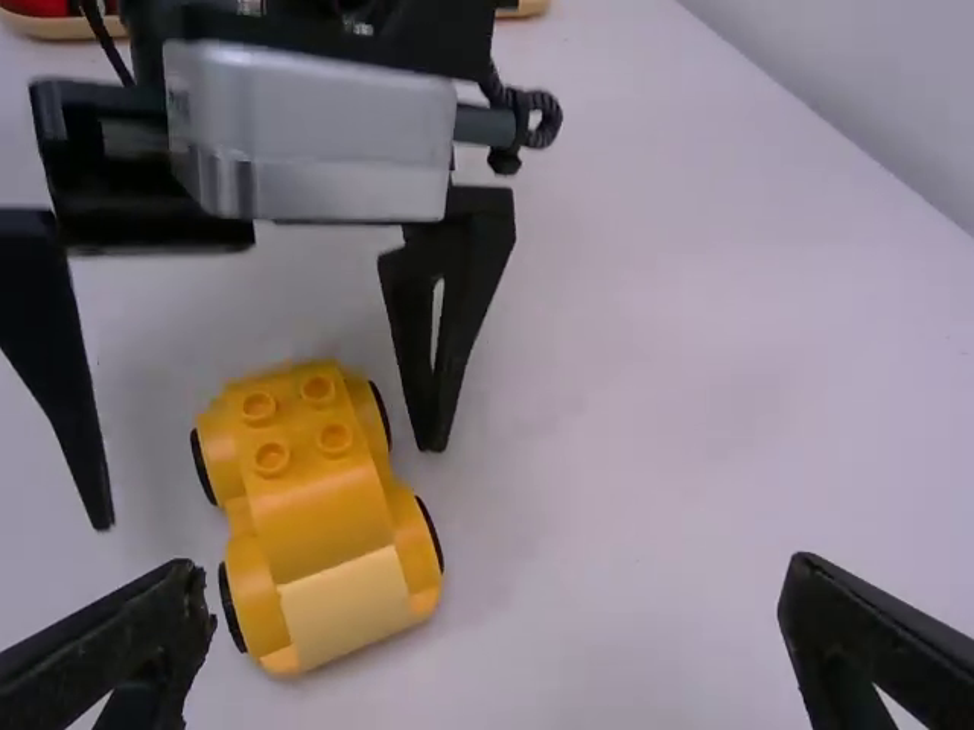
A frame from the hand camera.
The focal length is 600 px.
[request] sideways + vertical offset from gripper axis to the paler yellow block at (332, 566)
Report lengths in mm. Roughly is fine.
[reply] left: 42, then down: 41
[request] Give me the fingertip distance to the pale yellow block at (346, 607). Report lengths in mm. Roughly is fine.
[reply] 78
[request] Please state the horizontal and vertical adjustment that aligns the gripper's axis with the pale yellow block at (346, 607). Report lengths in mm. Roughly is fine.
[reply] left: 39, then down: 52
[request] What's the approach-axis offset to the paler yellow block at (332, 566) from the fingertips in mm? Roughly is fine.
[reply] 48
